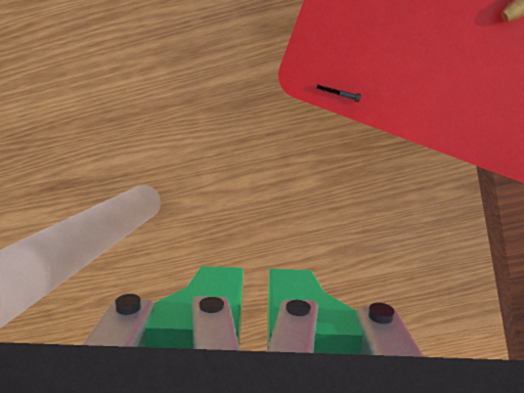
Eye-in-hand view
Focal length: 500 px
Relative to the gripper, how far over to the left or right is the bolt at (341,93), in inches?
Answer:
right 2.2
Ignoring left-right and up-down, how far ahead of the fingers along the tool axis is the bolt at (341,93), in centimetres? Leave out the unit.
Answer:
25.8
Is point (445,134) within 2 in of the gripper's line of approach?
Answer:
no
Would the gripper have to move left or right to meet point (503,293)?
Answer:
right
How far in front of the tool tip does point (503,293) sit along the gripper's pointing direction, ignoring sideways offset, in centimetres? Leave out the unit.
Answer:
24.0
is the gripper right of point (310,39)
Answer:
no
